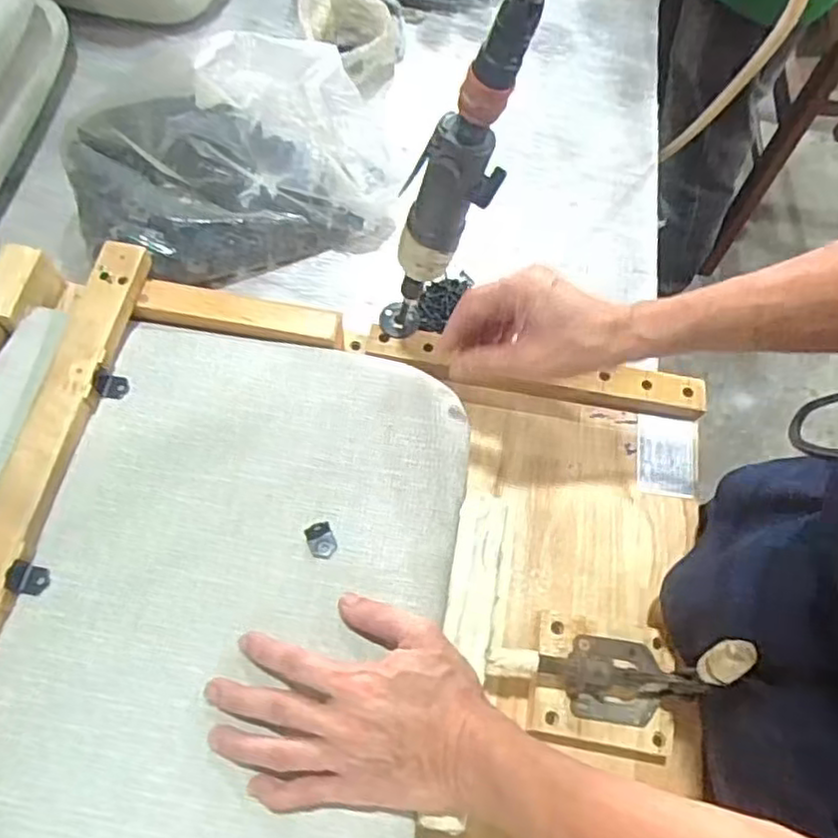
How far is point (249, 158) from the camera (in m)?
0.556
